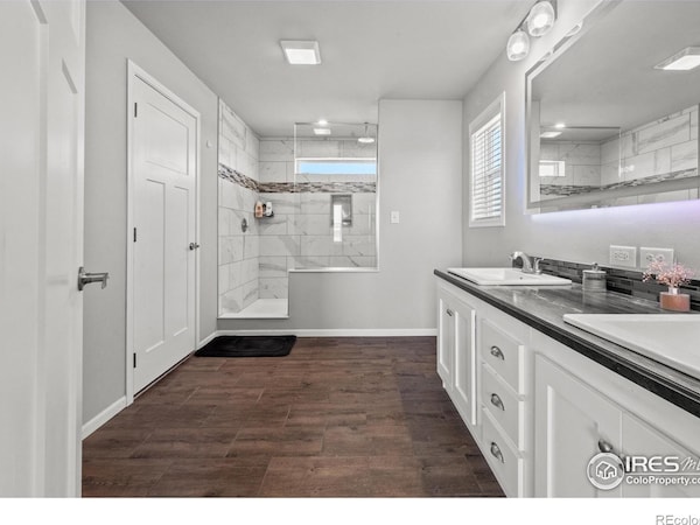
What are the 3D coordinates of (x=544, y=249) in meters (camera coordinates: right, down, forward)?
(1.20, -0.08, 2.20)

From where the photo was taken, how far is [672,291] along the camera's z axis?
123cm

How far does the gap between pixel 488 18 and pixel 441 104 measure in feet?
4.66

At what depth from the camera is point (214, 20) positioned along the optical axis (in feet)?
7.96

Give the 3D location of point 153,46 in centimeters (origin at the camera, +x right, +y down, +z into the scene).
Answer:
(-139, -153, 259)

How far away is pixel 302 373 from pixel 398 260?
1.60m

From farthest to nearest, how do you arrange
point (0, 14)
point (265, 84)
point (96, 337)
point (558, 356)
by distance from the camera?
point (265, 84), point (96, 337), point (558, 356), point (0, 14)

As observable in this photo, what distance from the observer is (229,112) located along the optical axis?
4019 millimetres

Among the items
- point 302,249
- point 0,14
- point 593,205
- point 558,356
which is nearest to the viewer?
point 0,14

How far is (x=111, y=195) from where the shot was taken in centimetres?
215

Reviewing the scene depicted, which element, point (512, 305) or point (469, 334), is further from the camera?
point (469, 334)

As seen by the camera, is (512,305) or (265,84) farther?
(265,84)

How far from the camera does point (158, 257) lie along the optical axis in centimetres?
265

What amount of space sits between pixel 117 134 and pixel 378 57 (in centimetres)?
195

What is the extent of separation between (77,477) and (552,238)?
2.36 meters

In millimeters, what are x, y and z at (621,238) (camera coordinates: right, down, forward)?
(1198, -105, 1573)

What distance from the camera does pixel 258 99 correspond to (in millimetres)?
3790

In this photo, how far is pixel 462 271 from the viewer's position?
2.19 metres

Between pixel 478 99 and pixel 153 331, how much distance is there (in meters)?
3.32

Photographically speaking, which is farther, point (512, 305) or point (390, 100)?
point (390, 100)

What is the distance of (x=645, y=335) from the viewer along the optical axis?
1.03m

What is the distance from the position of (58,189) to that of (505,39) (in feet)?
9.46

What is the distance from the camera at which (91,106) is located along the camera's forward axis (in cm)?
200
